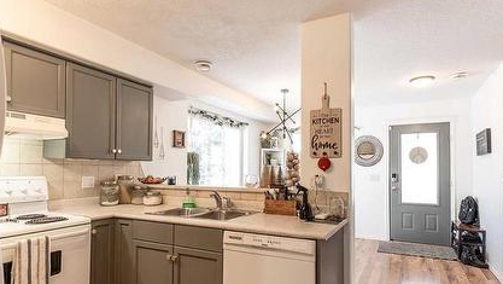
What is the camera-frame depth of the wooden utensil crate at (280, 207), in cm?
221.9
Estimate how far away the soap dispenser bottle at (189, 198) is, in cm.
272.6
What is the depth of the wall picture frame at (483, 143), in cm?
374.2
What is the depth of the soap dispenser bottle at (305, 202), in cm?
196.0
